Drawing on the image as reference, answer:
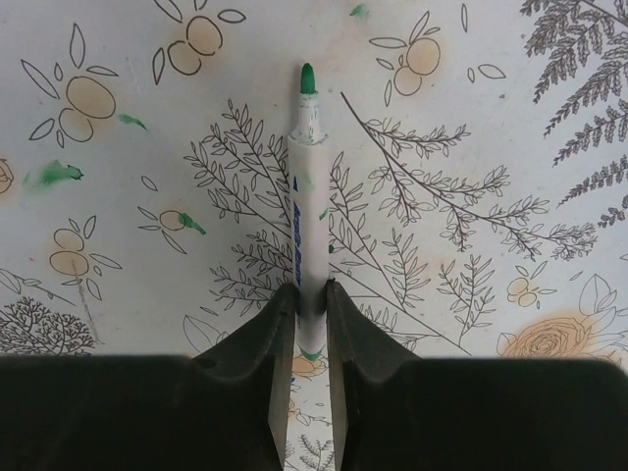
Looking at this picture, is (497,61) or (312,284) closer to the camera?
(497,61)

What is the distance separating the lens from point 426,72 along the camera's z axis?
11.1cm

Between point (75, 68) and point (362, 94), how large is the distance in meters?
0.079

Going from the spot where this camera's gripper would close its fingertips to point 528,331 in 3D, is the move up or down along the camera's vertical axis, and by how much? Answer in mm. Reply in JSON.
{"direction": "down", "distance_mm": 24}

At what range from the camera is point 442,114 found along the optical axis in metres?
0.119

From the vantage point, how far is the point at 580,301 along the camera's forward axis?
0.171m

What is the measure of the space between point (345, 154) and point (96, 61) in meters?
0.074

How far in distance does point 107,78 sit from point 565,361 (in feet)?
0.391

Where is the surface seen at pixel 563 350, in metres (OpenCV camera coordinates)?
(0.124, 0.055, 0.189)

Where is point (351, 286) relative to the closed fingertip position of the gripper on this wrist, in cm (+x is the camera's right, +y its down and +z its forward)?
(1.6, -0.1, 0.4)

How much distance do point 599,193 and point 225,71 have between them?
13.7 centimetres

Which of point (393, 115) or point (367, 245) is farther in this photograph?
point (367, 245)

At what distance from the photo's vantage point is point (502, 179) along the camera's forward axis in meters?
0.133

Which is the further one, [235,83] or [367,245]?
[367,245]

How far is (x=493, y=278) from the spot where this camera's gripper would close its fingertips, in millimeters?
75

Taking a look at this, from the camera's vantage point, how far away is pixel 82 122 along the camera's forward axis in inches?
4.33

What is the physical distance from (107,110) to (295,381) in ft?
0.448

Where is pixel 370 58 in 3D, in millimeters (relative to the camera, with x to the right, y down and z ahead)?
(16, -51, 108)

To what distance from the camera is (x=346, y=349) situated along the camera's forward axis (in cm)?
8.2

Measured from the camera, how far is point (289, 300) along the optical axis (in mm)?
121

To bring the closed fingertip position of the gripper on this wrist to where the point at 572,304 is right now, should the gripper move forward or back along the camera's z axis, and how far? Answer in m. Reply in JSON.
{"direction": "forward", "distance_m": 0.022}

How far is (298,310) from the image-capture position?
0.150 m

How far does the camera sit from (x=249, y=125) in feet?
0.377

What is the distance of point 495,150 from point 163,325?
140 millimetres

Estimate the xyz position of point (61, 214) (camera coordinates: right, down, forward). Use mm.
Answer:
(-83, -8, 125)
